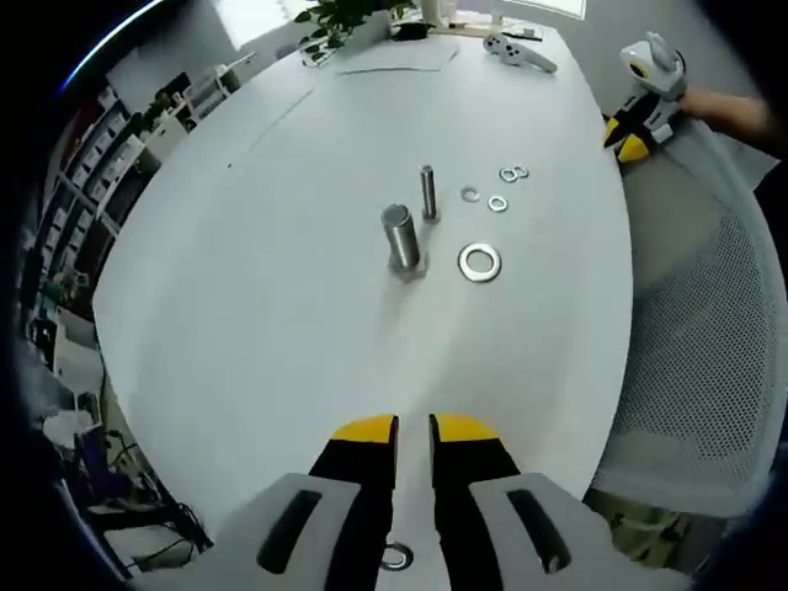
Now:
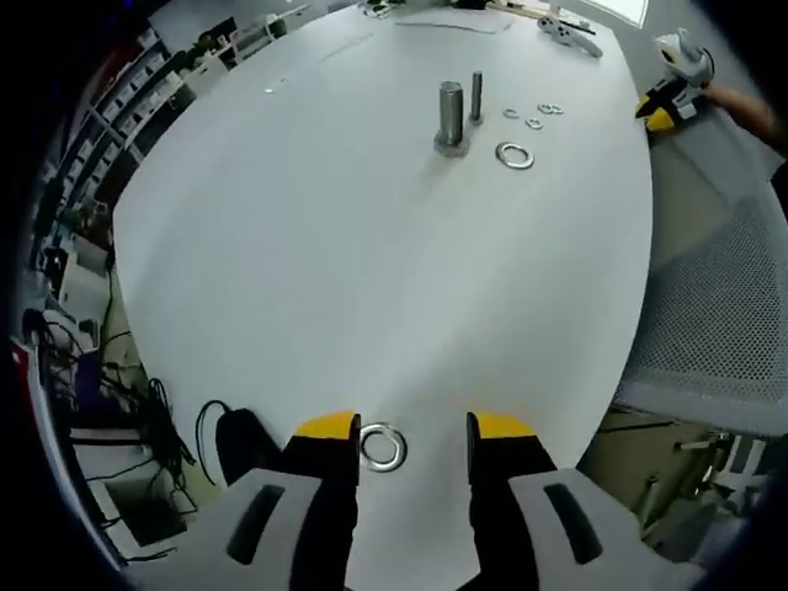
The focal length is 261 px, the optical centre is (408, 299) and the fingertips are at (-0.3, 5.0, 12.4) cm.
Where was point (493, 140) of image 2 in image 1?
[453, 245]
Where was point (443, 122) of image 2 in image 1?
[396, 253]
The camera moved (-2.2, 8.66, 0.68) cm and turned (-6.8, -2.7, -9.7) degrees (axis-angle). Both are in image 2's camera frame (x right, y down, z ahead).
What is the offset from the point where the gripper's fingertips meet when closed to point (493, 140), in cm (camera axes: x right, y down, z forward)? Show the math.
Match in image 1: (453, 245)
Lens distortion: too large to triangulate
Estimated depth ≈ 20.7 cm
Right of the camera ≈ 8.1 cm
Down from the camera ≈ -15.2 cm
From the fingertips = (right, down, depth) − fingertips = (8.1, -15.2, 20.7) − (-0.3, 5.0, 12.4) = (8.4, -20.2, 8.3) cm
Would closing now pinch that exact spot? no
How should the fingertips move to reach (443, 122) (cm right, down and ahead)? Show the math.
Match in image 1: (396, 253)
Lens distortion: too large to triangulate
Estimated depth ≈ 17.5 cm
Right of the camera ≈ 2.8 cm
Down from the camera ≈ -14.4 cm
From the fingertips = (right, down, depth) − fingertips = (2.8, -14.4, 17.5) − (-0.3, 5.0, 12.4) = (3.1, -19.4, 5.1) cm
Would closing now pinch that exact spot? no
